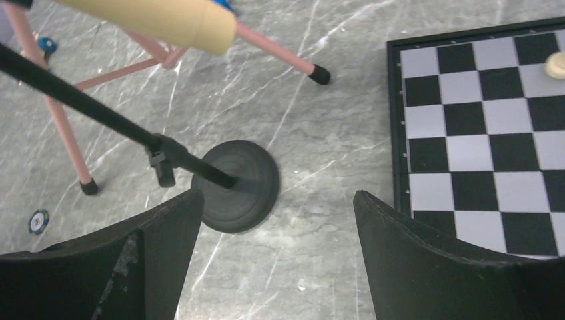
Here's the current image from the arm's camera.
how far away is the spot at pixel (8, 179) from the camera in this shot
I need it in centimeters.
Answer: It's about 50.5 centimetres away.
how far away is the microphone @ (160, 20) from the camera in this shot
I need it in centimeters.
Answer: It's about 12.8 centimetres away.
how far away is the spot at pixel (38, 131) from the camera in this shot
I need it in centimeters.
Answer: It's about 52.1 centimetres away.
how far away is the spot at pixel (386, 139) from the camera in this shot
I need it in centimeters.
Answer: It's about 32.1 centimetres away.
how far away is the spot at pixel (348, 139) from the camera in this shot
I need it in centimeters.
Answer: It's about 33.5 centimetres away.
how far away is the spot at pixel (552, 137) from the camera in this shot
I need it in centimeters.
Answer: It's about 25.4 centimetres away.
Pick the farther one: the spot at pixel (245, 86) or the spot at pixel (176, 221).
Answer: It would be the spot at pixel (245, 86).
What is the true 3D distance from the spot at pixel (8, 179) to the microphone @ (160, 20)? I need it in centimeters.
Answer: They're about 58.3 centimetres apart.
